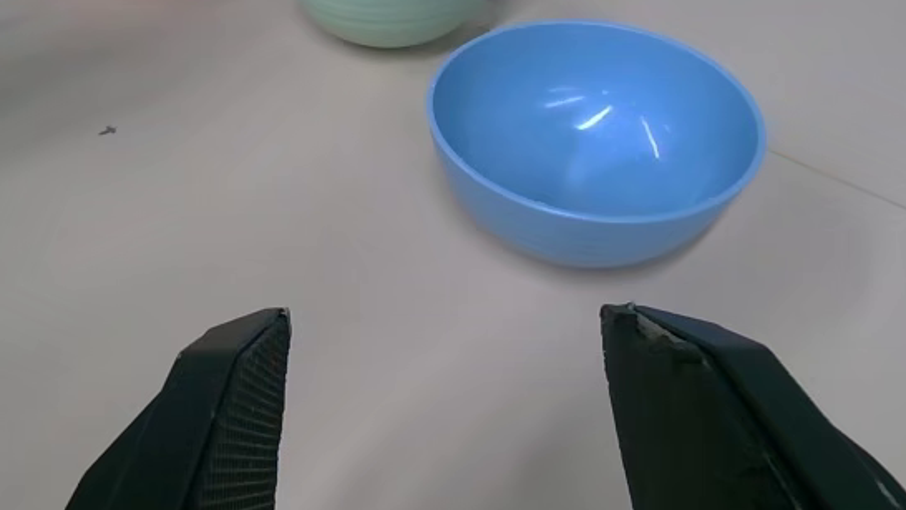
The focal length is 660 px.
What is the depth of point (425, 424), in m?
0.217
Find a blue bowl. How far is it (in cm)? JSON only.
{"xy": [593, 142], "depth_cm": 29.8}
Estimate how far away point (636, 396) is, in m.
0.090
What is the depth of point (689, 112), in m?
0.279
